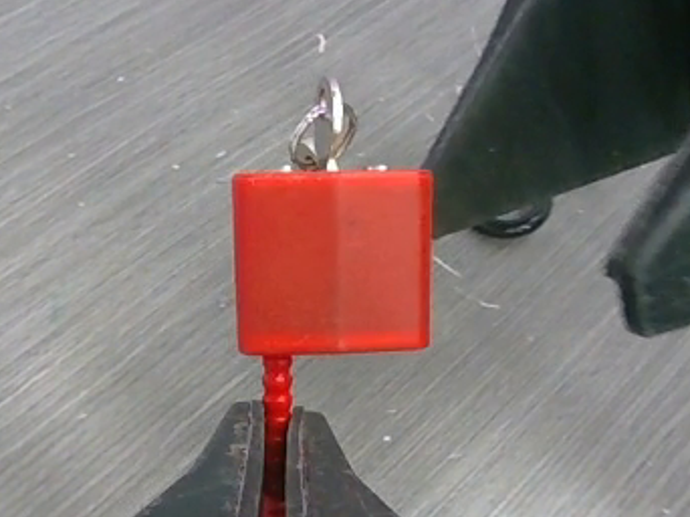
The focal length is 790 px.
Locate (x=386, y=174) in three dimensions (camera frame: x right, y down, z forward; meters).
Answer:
(0.006, -0.013, 0.131)

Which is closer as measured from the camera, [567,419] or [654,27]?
[654,27]

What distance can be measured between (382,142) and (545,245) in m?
0.089

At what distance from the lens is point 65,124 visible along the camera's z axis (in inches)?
14.11

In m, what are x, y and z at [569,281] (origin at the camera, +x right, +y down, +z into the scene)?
(0.098, 0.011, 0.356)

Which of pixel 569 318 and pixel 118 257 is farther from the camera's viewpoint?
pixel 569 318

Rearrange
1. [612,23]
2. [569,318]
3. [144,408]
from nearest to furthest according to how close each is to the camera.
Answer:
[612,23] → [144,408] → [569,318]

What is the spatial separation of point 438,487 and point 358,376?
53mm

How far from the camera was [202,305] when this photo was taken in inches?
12.61

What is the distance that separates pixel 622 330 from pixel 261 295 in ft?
0.839

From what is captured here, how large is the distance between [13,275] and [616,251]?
263 millimetres

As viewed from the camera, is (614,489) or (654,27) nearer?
(654,27)

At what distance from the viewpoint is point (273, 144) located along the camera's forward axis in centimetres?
37.1

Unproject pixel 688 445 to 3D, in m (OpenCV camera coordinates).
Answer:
(0.138, 0.076, 0.323)

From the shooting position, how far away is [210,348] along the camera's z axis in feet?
1.020

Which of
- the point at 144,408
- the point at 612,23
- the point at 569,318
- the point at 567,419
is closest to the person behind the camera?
the point at 612,23

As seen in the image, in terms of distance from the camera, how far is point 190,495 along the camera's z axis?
0.095 m

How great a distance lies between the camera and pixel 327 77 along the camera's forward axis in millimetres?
399

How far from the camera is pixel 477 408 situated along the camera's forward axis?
1.037 feet

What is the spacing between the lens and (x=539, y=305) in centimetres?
34.7

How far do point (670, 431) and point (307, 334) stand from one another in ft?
0.806

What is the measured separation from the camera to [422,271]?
0.133m

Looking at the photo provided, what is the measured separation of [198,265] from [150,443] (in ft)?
0.262
